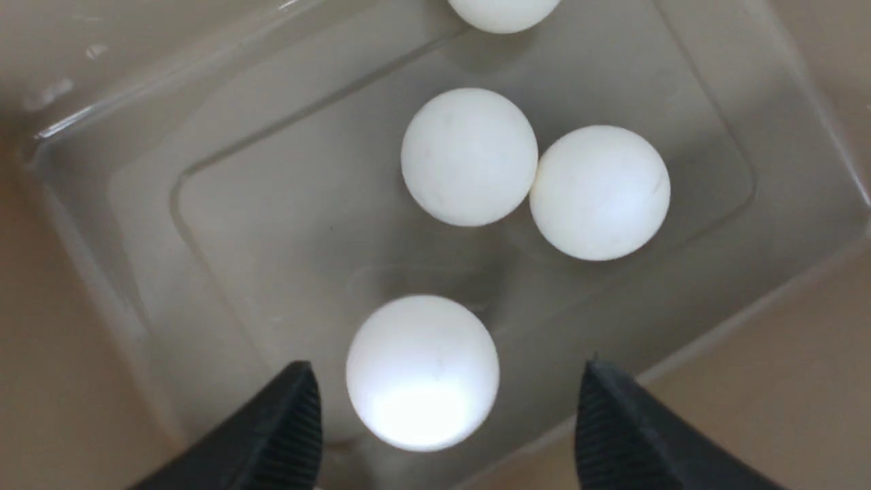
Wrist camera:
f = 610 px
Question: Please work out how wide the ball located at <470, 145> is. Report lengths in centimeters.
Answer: 3.9 centimeters

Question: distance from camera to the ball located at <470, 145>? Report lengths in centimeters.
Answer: 17.2 centimeters

